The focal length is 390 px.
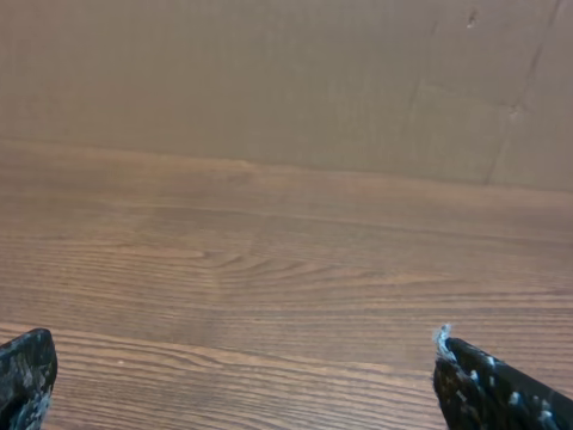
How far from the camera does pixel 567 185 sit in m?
0.639

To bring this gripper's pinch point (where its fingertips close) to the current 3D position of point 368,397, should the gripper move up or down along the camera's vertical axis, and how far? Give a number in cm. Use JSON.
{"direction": "down", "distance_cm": 9.5}

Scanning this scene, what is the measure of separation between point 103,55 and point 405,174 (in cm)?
49.9

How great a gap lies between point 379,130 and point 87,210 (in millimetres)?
427

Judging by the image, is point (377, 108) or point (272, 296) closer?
point (272, 296)

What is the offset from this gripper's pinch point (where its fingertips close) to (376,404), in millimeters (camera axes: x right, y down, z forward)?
(72, 98, 180)

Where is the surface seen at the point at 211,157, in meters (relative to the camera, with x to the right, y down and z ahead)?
(-0.122, -0.094, 0.623)

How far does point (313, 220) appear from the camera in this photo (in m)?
0.479

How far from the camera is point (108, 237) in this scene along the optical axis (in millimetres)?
404

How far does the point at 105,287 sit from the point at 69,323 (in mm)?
47

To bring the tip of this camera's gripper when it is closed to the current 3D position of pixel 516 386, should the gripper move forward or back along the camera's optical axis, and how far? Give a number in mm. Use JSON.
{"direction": "back", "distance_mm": 21}

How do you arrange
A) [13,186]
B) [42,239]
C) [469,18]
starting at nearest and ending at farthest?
[42,239], [13,186], [469,18]

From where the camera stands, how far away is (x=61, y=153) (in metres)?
0.581

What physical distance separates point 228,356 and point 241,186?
29.0 cm

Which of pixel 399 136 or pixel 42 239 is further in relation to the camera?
pixel 399 136

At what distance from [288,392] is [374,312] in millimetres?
117

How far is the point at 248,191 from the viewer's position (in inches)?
20.84

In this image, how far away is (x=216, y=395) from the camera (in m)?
0.263

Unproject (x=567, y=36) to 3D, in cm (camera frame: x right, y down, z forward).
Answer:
(36.4, -23.3, 53.6)

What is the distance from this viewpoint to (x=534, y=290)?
0.406 meters

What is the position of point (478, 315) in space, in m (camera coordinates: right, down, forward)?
(0.172, 0.091, 0.365)

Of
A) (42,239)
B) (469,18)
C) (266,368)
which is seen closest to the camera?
(266,368)

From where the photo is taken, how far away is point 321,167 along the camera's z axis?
62.4cm

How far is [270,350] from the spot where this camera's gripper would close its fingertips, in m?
0.220

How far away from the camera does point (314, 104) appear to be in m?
0.586

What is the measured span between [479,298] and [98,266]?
0.369 metres

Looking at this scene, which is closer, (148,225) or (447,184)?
(148,225)
